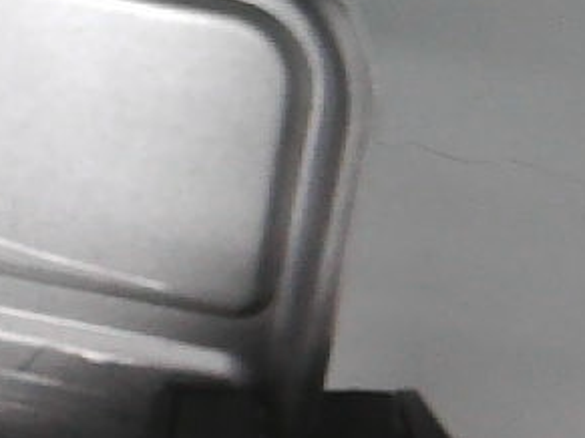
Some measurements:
What depth does the camera see the point at (x=71, y=372) at? Roughly is fine. Answer: about 12 cm
I need the actual distance from the point at (x=61, y=392) to the point at (x=290, y=374), not the on-screen one. Roughly is fine. Answer: about 3 cm
camera to the point at (x=61, y=392) distance pls
Roughly is fine. Answer: about 12 cm
Say the depth of the point at (x=274, y=282). Roughly is fine. Answer: about 12 cm
what depth is the point at (x=167, y=222) at
Roughly is fine. Answer: about 12 cm
the camera and the point at (x=23, y=91) more than 6 cm apart? Answer: yes
Give the depth of the point at (x=290, y=374) relative to the camera. Roughly is fine. Answer: about 12 cm
